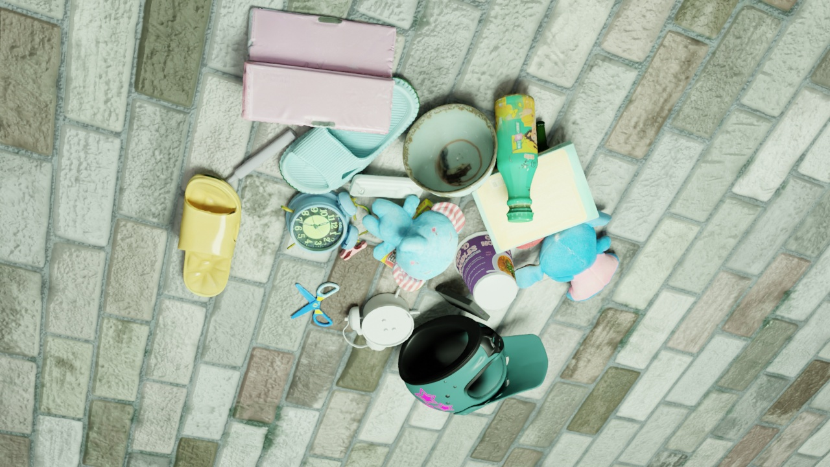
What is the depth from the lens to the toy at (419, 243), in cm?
106.9
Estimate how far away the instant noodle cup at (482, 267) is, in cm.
114.5
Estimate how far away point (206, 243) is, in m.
1.036
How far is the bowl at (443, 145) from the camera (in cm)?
101.6
